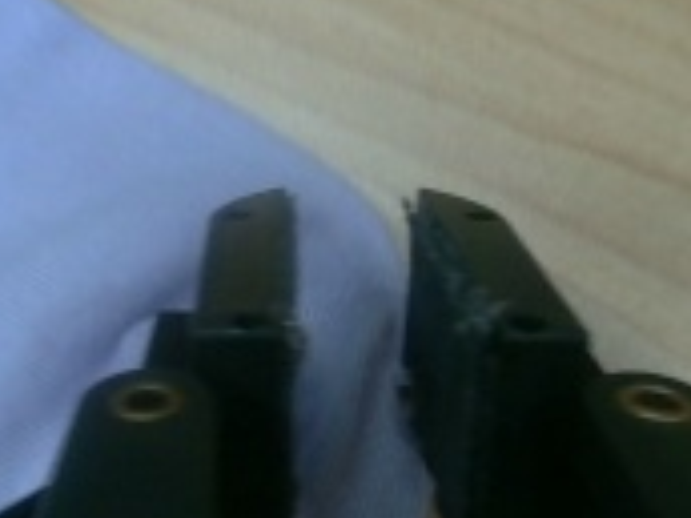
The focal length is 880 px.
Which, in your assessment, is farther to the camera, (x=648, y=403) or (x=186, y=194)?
(x=186, y=194)

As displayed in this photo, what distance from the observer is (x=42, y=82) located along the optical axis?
133mm

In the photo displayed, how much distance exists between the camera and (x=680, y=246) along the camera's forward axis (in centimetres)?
13.3

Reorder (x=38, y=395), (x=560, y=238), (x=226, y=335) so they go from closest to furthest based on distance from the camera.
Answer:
(x=226, y=335)
(x=38, y=395)
(x=560, y=238)

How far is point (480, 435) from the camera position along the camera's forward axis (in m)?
0.08

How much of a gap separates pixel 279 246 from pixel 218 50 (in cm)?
7.3

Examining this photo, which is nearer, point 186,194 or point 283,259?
point 283,259

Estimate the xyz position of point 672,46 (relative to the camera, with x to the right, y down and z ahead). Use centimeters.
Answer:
(5.3, -3.5, 14.7)

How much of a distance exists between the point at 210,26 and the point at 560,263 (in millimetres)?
72

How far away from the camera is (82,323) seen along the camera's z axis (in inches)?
4.18

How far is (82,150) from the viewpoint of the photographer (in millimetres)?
126

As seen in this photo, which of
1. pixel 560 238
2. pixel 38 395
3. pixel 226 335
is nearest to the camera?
pixel 226 335

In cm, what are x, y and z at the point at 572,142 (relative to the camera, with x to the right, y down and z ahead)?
(3.5, -1.8, 14.1)

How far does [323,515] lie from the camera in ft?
0.30

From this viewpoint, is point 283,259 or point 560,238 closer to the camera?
point 283,259

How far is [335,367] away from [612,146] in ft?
0.22

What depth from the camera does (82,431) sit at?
2.58 inches

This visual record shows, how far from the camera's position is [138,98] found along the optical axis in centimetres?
13.3

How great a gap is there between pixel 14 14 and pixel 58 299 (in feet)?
0.19

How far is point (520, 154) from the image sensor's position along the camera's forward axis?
0.14 m

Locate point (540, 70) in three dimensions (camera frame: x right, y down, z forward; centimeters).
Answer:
(3.2, -3.1, 14.6)

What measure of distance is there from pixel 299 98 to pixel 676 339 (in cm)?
6.8

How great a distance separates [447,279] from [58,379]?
0.163 feet
